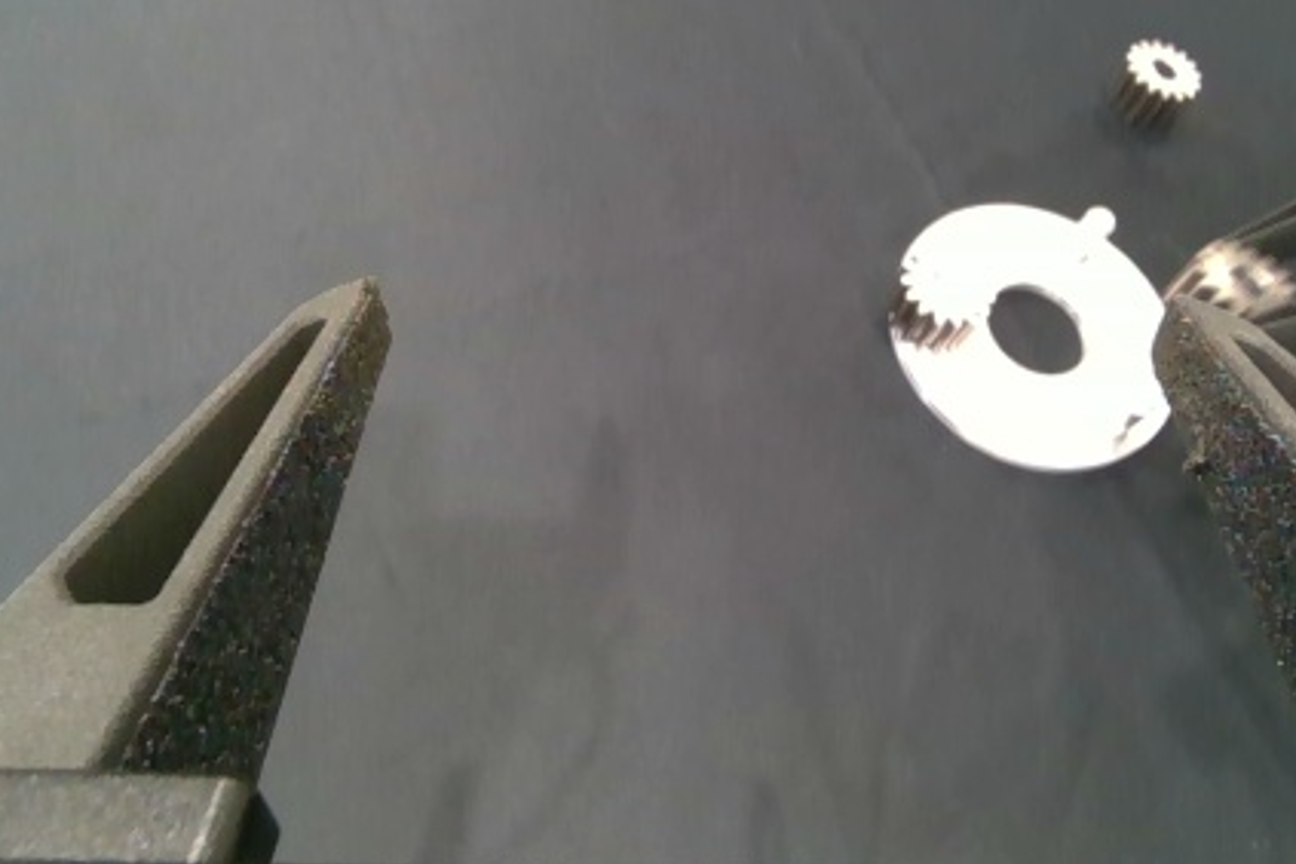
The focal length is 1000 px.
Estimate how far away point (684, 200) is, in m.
0.476
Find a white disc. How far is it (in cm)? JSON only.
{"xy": [1061, 424], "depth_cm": 44.1}
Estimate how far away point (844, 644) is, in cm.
38.4
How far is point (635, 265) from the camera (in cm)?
45.3
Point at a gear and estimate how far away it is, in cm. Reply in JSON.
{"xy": [1162, 75], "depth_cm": 55.0}
